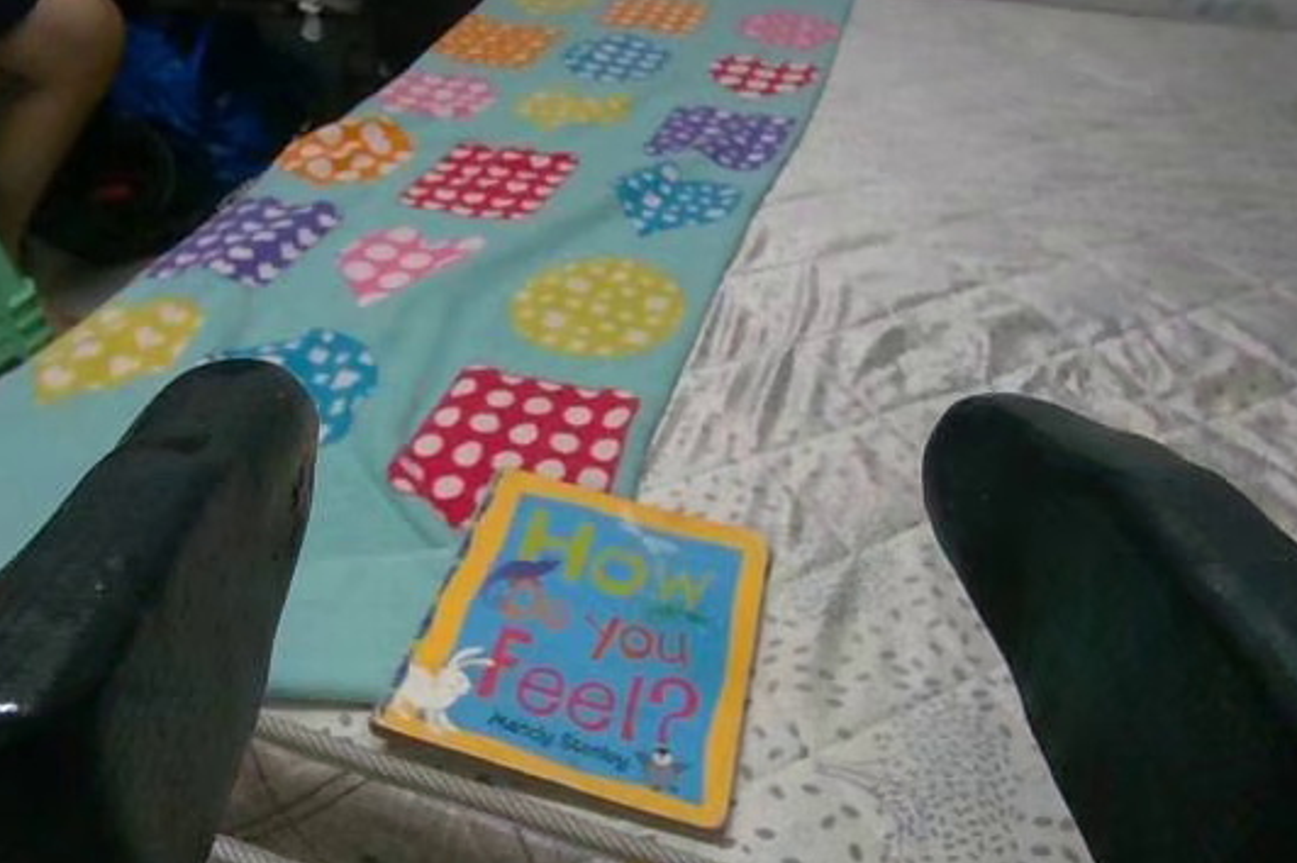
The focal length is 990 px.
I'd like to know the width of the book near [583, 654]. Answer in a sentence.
The span of the book near [583, 654] from edge to edge is 17.4 cm.

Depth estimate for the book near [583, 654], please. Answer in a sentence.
The z-distance from the camera to the book near [583, 654] is 52.6 cm.

